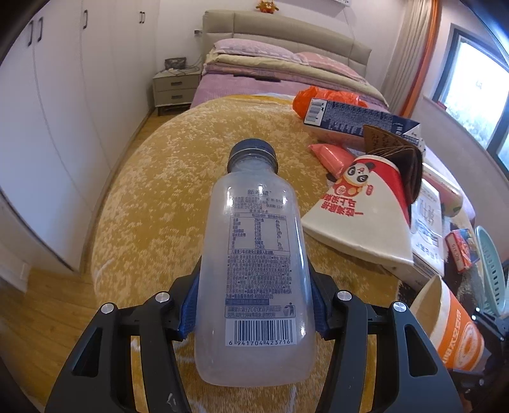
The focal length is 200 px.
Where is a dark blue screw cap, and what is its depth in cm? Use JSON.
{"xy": [253, 155], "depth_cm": 14.5}
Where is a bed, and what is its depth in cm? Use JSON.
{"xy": [280, 73], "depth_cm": 118.2}
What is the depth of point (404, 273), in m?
0.129
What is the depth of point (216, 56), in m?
1.083
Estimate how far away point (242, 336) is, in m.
0.068
